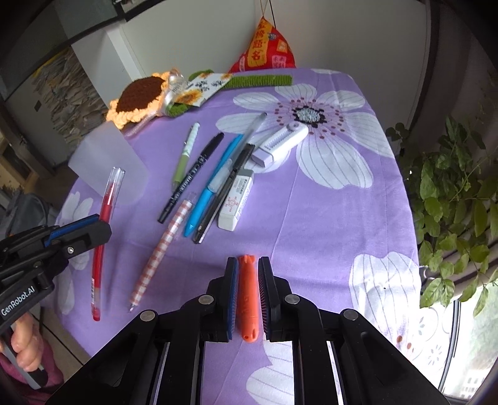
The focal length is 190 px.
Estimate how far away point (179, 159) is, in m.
0.241
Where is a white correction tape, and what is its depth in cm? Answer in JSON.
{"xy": [280, 143], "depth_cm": 19.7}
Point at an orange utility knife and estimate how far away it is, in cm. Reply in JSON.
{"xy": [247, 296], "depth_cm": 13.3}
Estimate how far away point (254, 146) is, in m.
0.212
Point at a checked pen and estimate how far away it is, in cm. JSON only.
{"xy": [162, 246], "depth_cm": 17.2}
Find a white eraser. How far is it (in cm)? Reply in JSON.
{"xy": [237, 204], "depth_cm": 17.4}
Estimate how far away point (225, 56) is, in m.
0.485
